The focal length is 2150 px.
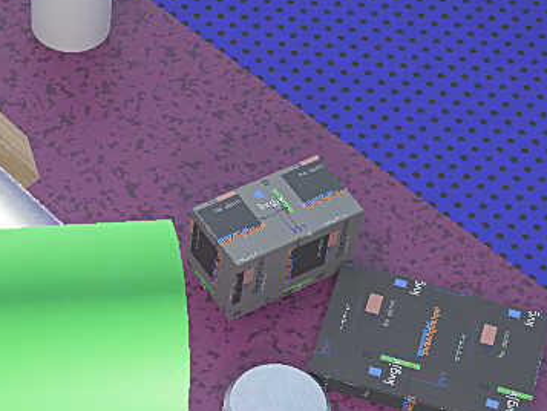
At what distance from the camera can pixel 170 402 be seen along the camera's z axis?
2.945ft

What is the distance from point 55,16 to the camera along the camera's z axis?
194.2cm

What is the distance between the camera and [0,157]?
145.6 cm

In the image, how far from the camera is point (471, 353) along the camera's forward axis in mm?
1774

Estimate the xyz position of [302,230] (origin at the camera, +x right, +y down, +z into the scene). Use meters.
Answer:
(0.024, 0.021, 1.765)

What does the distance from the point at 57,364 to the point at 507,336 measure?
95.4 centimetres

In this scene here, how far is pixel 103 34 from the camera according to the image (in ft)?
6.499

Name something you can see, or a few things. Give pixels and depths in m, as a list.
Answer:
- box (273, 236): 1.757 m
- book (429, 351): 1.770 m

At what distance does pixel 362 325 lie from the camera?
178.0 centimetres

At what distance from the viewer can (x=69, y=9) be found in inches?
76.12

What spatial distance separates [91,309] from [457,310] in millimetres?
948

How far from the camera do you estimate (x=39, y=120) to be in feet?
6.283

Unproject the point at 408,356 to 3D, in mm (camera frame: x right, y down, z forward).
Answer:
(110, 123, 1765)
